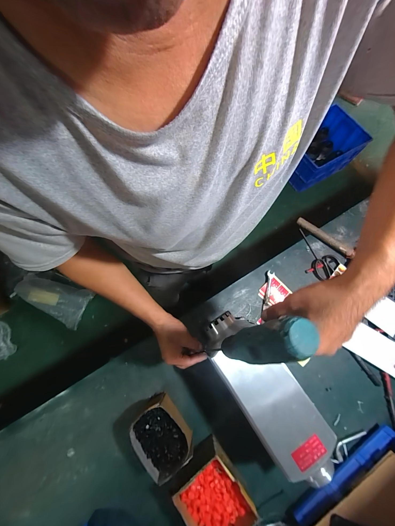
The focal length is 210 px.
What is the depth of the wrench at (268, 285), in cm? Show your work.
Edge pixels: (269, 269), (267, 306)
Actual span across the line of sight ≈ 12.3 cm
Span in pixels = √((269 − 267)² + (306 − 269)²) = 37 px
Distance from the camera = focal length × actual span / span in pixels = 210 × 12.3 / 37 = 69.8 cm
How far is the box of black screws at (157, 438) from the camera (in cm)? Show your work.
Edge pixels: (148, 400), (188, 461)
Actual span across the line of sight ≈ 19.1 cm
Span in pixels = √((188 − 148)² + (461 − 400)²) = 73 px
Distance from the camera = focal length × actual span / span in pixels = 210 × 19.1 / 73 = 54.9 cm
